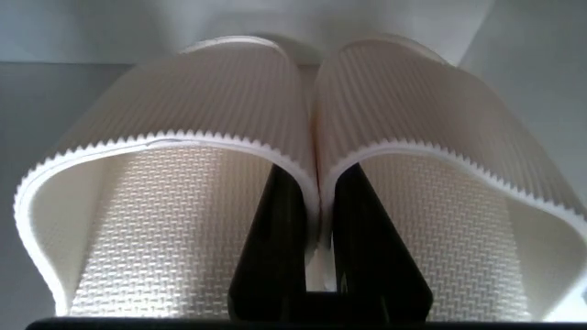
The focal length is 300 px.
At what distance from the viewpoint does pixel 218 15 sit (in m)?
0.220

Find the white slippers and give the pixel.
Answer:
[174, 192]
